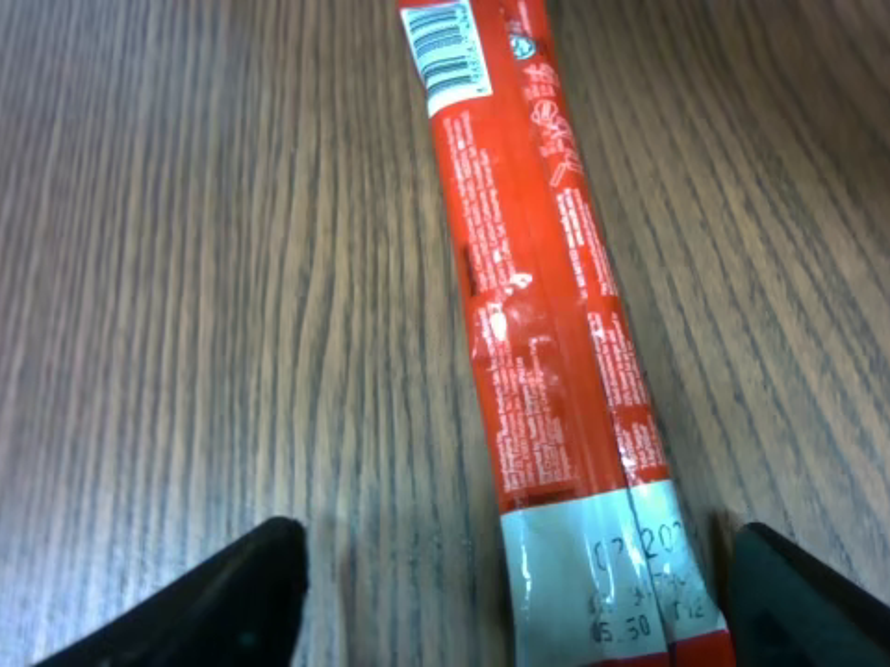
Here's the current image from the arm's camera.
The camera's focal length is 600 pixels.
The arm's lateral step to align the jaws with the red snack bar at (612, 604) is 0.6 in right.
